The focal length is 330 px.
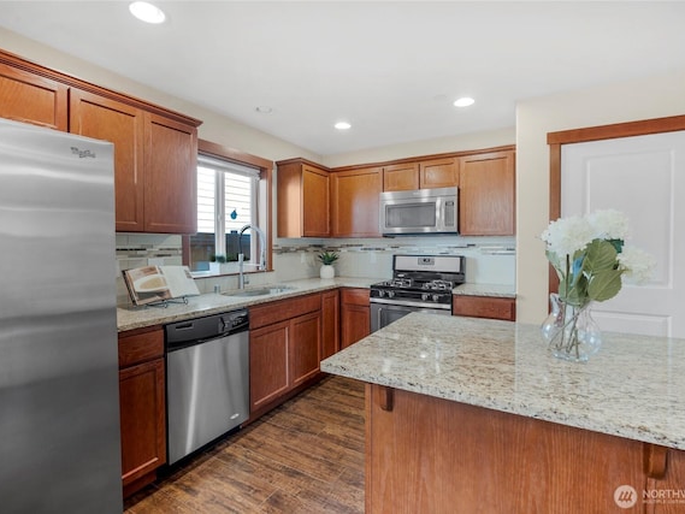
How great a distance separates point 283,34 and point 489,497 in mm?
2208

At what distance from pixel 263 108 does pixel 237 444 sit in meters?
2.54

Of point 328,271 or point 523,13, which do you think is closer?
point 523,13

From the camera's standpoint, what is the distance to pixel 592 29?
1774 millimetres

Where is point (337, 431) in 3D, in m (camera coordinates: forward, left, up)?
(2.36, 0.04, -1.24)

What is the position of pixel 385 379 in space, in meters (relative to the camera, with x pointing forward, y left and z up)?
(0.99, -0.13, -0.37)

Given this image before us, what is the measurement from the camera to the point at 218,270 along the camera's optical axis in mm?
2975

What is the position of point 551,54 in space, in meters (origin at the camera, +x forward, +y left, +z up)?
(1.99, -1.24, 1.20)

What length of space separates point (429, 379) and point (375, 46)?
1.80 metres

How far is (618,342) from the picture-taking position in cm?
132

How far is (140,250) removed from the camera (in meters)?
2.31

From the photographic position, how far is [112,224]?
147cm

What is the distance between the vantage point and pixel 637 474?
2.84ft

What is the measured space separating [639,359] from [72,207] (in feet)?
7.09

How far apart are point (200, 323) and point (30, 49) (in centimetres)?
177

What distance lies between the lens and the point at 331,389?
3.09 metres

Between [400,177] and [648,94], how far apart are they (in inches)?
78.0

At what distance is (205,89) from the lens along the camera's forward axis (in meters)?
2.42

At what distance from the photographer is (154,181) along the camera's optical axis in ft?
6.94

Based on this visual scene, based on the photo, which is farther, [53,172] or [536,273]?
[536,273]

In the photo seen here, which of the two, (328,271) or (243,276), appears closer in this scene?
(243,276)

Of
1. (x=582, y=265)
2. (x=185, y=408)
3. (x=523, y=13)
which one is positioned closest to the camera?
(x=582, y=265)

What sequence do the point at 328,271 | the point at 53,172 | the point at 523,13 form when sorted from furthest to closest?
the point at 328,271, the point at 523,13, the point at 53,172
